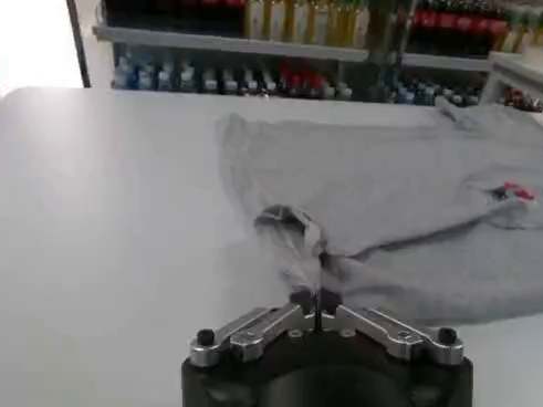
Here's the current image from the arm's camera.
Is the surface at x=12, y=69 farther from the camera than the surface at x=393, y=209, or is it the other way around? The surface at x=12, y=69, I'd say.
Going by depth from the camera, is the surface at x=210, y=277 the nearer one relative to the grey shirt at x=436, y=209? Yes.
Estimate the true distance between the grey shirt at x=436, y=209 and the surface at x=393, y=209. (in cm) Somewhere around 4.0 centimeters.
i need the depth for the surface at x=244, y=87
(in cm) Roughly 131.0 centimeters from the viewpoint.
